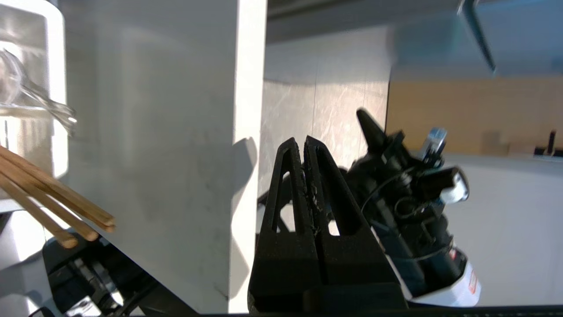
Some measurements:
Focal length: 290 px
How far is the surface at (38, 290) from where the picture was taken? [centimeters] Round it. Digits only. 48
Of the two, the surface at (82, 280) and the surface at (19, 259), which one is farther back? surface at (82, 280)
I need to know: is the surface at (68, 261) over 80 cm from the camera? No
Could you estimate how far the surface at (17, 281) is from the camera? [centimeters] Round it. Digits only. 47
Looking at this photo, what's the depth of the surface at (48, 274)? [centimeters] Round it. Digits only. 51
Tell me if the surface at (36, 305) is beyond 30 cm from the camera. Yes
